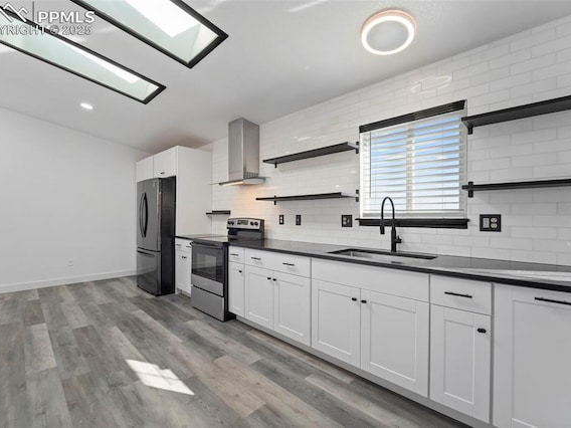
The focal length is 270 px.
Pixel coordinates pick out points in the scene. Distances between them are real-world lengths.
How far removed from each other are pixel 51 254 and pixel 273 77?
15.7 ft

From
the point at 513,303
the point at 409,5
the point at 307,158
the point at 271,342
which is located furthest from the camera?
the point at 307,158

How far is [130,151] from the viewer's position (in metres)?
5.50

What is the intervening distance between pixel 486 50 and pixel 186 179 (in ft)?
12.9

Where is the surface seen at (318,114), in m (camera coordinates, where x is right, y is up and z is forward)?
(0.38, 1.14, 3.11)

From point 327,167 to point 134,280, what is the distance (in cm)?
426

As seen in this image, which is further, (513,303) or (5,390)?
(5,390)

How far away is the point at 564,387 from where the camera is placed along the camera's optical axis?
124cm

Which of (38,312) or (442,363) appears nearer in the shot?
(442,363)

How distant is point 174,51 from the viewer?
270 cm

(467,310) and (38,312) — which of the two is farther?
(38,312)

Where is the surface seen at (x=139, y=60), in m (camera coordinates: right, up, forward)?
(-1.49, 1.56, 2.81)

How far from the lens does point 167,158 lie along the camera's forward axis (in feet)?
14.5

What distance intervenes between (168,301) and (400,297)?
3.28 metres

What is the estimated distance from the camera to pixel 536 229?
1763 mm

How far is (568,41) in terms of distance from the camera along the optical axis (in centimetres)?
167

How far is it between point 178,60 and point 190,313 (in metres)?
2.84

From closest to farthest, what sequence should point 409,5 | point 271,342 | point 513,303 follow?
point 513,303
point 409,5
point 271,342

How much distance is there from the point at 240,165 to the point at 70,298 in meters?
3.17

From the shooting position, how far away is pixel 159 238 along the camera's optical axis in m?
4.17

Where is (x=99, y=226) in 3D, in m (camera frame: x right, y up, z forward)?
(-3.47, -0.23, 5.15)

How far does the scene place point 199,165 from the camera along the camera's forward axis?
453cm

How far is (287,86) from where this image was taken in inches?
112
